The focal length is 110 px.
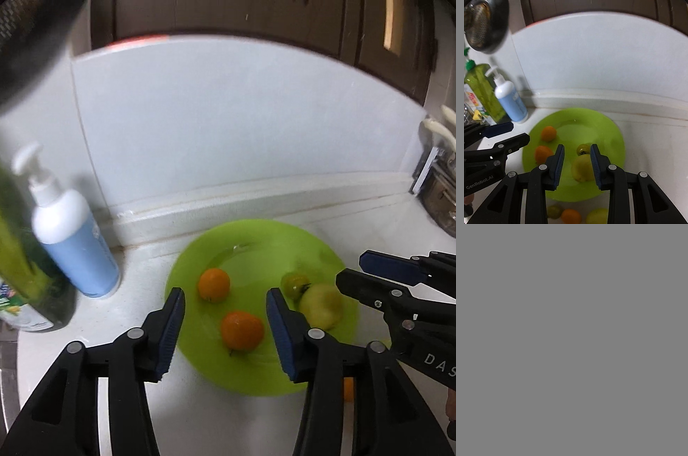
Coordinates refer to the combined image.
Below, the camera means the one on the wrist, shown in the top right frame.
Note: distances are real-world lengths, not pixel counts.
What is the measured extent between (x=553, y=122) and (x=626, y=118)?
0.637ft

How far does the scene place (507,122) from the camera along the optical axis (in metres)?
0.153

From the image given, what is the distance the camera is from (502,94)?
21.9cm

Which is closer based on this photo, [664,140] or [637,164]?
[637,164]

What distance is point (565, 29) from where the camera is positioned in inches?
6.71

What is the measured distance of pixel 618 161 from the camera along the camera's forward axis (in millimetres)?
170

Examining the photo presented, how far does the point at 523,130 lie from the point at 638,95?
0.332 metres

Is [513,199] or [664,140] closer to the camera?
[513,199]

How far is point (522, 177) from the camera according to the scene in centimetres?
6.4

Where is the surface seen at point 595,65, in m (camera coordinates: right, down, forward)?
(0.043, -0.105, 0.219)

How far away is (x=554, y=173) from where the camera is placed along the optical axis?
7.1cm

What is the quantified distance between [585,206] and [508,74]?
40.7 centimetres

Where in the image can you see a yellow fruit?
[597,215]

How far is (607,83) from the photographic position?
24.6 cm

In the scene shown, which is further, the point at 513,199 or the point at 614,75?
the point at 614,75

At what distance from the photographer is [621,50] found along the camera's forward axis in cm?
17.8

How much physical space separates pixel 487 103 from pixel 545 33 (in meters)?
0.239

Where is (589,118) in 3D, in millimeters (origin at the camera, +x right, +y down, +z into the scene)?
(32, 15, 259)
